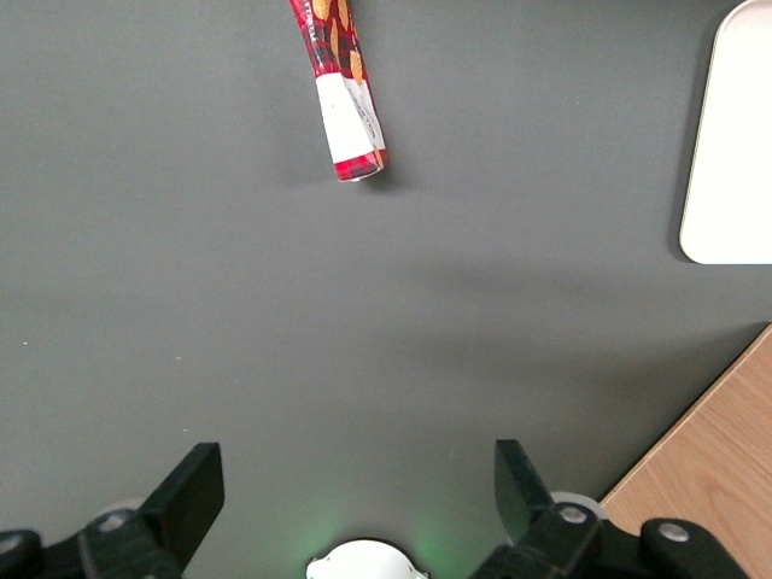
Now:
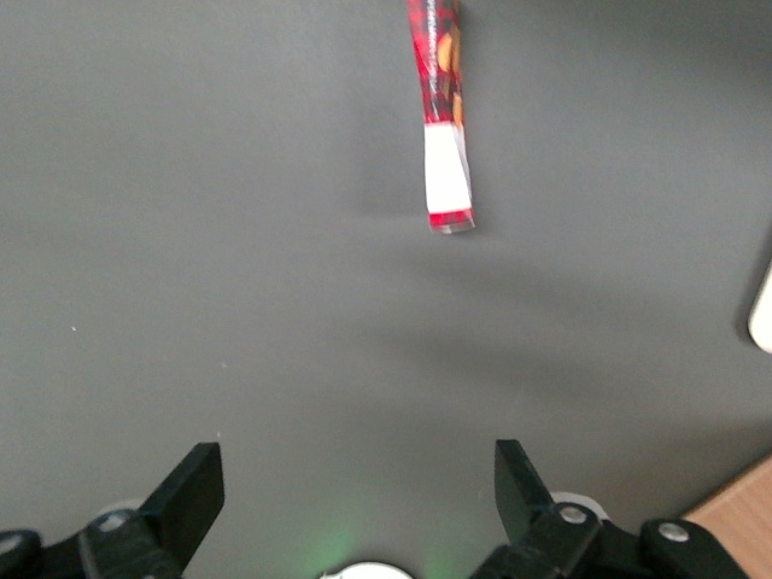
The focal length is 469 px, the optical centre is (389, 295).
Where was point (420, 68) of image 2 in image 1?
[299, 20]
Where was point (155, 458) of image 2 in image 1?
[128, 464]
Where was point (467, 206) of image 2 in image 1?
[369, 151]
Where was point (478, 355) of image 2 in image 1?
[423, 310]
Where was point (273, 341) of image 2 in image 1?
[222, 327]
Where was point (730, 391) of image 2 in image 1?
[676, 310]
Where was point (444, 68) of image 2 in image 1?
[320, 15]
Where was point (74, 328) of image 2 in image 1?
[26, 343]
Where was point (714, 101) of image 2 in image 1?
[604, 22]
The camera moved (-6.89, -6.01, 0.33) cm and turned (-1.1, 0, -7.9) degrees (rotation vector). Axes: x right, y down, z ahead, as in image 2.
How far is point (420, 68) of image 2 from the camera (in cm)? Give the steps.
Match in image 1: (299, 20)
Lens distortion: small
Corrected for the turn = (299, 20) rotated by (1.1, 0, 7.9) degrees = (338, -2)
Parallax in x = 338 - 420 = -82 px
Pixels from centre = 338 - 389 = -51 px
Depth = (focal length * move right - pixels from centre * move ahead) / parallax = (469 * (-6.89) - (-51) * 0.33) / (-82) = (-3231.41 - (-16.83)) / (-82) = -3214.58 / (-82) = 39.2 cm
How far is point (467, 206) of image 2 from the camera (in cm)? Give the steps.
Match in image 1: (369, 151)
Lens distortion: small
Corrected for the turn = (369, 151) rotated by (1.1, 0, 7.9) degrees = (390, 140)
Parallax in x = 390 - 467 = -77 px
Pixels from centre = 390 - 389 = 1 px
Depth = (focal length * move right - pixels from centre * move ahead) / parallax = (469 * (-6.89) - 1 * 0.33) / (-77) = (-3231.41 - 0.33) / (-77) = -3231.74 / (-77) = 42.0 cm
